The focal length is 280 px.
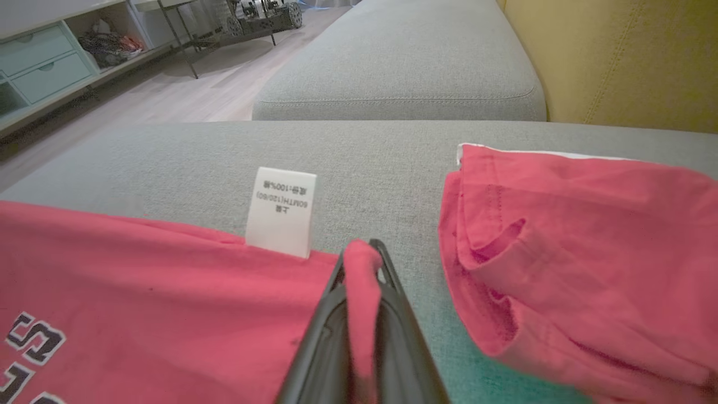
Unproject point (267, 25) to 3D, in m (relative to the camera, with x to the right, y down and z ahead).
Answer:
(-0.781, -1.500, 2.335)

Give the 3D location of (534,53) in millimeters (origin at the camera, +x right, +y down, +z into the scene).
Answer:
(356, -303, 557)

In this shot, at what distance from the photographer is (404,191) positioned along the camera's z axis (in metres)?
0.228

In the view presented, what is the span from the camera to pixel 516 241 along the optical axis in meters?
0.112

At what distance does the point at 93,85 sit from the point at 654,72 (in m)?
3.136

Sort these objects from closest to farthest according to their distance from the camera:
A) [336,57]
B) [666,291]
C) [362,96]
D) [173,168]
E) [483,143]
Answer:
[666,291] < [483,143] < [173,168] < [362,96] < [336,57]

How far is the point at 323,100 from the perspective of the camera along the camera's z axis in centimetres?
52.0

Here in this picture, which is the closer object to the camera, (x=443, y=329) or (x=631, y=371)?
(x=631, y=371)

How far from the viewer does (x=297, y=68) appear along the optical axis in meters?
0.596

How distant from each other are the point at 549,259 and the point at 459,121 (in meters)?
0.227

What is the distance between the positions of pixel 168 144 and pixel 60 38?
2.117m

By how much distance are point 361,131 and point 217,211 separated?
6.83 inches

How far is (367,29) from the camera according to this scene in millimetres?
725

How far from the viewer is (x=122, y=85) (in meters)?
2.051

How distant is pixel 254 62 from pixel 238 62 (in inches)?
7.22

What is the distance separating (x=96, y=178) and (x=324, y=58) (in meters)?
0.463

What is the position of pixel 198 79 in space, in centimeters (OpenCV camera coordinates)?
(-107.4, -82.1, 183.9)

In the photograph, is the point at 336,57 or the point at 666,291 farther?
the point at 336,57

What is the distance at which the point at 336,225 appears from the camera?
0.211 meters

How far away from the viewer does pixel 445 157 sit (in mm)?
257

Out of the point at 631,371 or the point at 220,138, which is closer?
the point at 631,371

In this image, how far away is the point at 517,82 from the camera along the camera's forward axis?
18.48 inches

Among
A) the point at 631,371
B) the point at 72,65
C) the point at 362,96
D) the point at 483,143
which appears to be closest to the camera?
the point at 631,371
